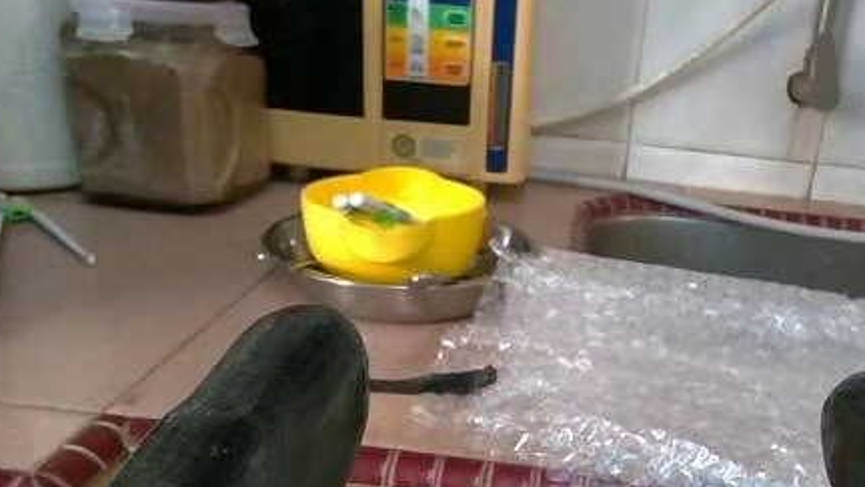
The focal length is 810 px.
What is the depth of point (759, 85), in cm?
79.7
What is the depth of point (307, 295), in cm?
45.2
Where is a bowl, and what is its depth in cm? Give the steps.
Location: (361, 251)
Endpoints: (303, 224), (483, 224)
Size in pixels = 483 − 303 = 180 px
Real size ≈ 10.1 cm
Depth = focal length × real size / size in pixels = 810 × 10.1 / 180 = 45.5 cm
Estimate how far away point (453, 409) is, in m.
0.356
